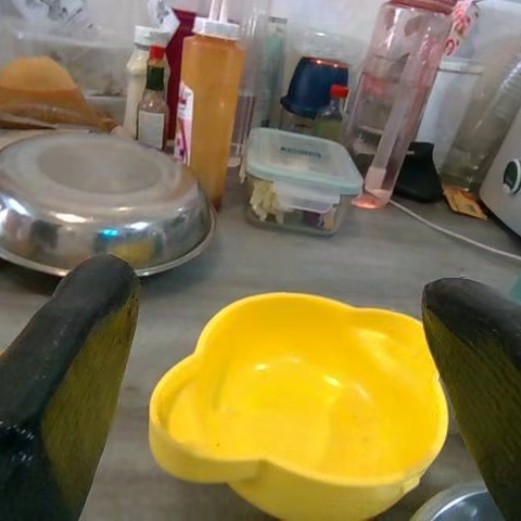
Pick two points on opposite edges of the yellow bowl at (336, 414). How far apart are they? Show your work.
Physical size ≈ 10.8 cm
Edge pixels: (161, 379), (445, 437)
Size in pixels = √((445 − 161)² + (437 − 379)²) = 290 px
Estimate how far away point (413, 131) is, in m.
0.50
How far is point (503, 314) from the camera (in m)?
0.08
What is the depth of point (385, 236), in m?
0.46
